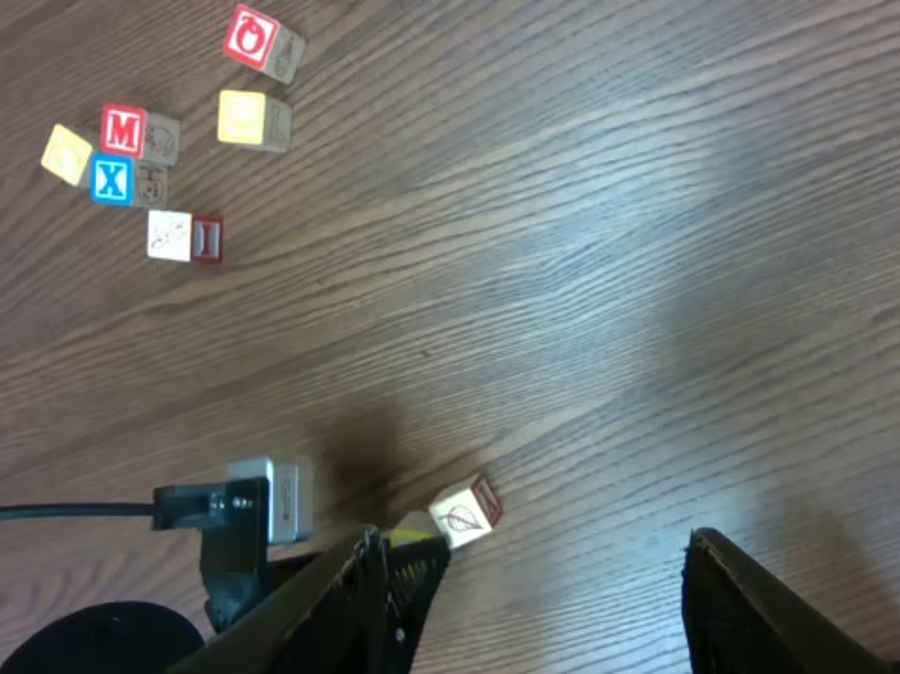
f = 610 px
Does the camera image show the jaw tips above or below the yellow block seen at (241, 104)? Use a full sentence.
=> In the camera image, the jaw tips are below the yellow block seen at (241, 104).
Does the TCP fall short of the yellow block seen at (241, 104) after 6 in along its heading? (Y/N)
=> Y
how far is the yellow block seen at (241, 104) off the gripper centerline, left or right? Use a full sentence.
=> In the left-right direction, the yellow block seen at (241, 104) is displaced from the claw by 0.175 m left.
